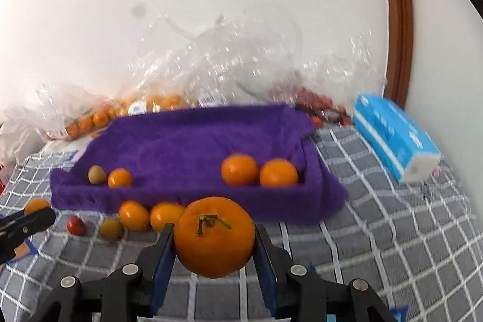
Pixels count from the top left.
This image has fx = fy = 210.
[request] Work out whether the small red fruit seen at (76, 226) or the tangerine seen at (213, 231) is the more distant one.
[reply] small red fruit
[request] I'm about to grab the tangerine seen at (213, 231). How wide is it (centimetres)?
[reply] 4.0
